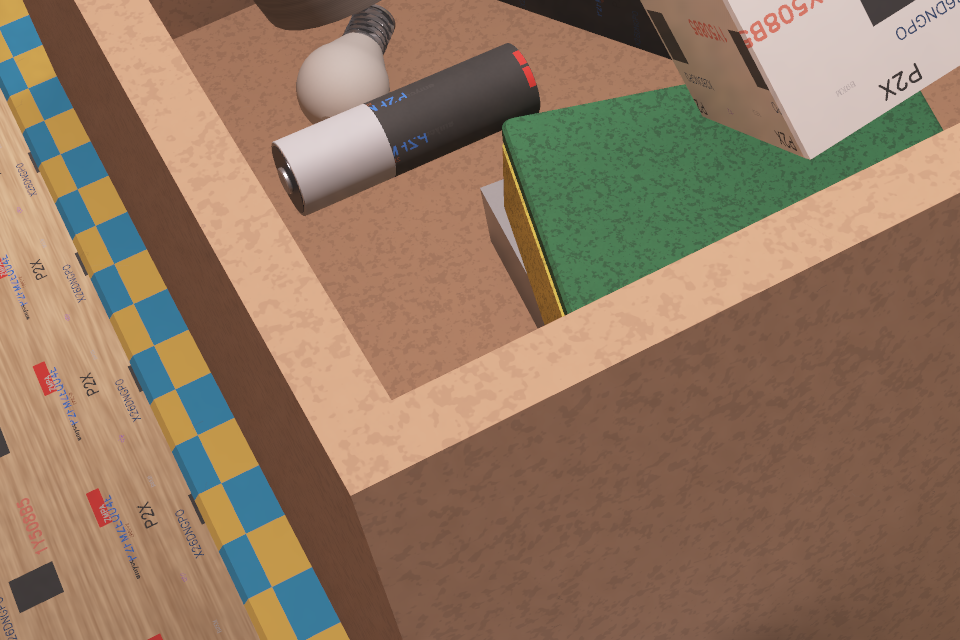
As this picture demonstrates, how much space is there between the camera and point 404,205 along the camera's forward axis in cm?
59.8

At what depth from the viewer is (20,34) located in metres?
0.692

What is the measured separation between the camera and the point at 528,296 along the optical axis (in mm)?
548

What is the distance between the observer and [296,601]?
0.506 meters

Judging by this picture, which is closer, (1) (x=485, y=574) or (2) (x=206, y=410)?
(1) (x=485, y=574)

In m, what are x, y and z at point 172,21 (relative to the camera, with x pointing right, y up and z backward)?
(-0.120, 0.116, -0.666)

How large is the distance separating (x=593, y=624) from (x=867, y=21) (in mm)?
149

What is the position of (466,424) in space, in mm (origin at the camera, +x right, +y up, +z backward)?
(-2, -16, -265)

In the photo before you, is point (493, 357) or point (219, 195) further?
point (219, 195)

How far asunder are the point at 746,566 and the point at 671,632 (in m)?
0.020

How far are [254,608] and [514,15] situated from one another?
26.2 cm

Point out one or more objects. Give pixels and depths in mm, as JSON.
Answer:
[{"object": "bulb", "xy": [347, 67], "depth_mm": 599}]

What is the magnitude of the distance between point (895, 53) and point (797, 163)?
0.064 meters

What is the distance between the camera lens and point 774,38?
0.373 metres

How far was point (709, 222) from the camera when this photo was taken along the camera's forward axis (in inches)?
16.87

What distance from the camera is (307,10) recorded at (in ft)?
1.791

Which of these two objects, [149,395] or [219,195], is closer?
[219,195]

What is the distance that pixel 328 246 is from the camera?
0.590 meters
